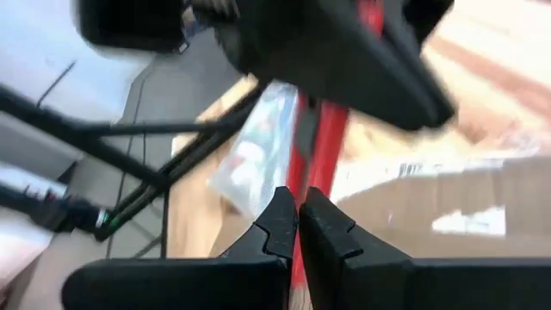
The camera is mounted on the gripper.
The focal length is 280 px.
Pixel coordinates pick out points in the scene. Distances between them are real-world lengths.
Input: distance between the point at (238, 93) and the point at (151, 38)? Reply in plain English.
Output: 0.582 meters
Input: distance between the point at (139, 209) and the point at (398, 208)? Reply in plain English.
Output: 0.646 meters
Input: distance between the point at (237, 176) and the point at (317, 226)? Reply in plain English.
Output: 0.410 meters
